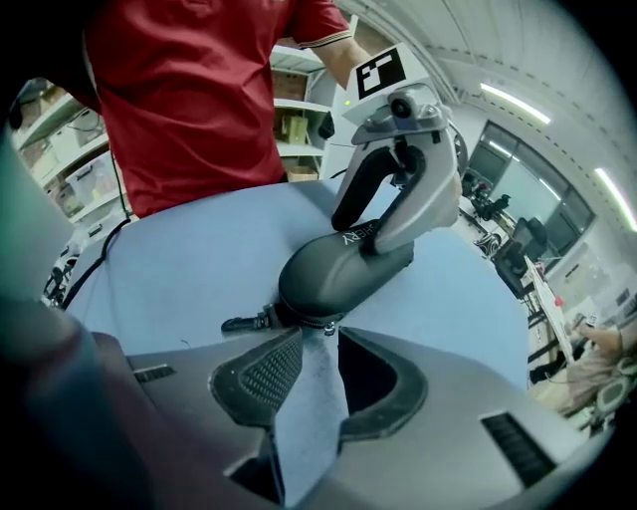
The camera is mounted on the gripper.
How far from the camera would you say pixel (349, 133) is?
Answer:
It's about 152.3 cm away.
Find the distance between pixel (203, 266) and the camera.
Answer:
It's roughly 15.5 cm from the lens.
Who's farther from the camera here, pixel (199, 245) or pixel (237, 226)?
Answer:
Looks like pixel (237, 226).
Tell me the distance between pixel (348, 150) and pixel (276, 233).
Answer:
My estimate is 201.7 cm.
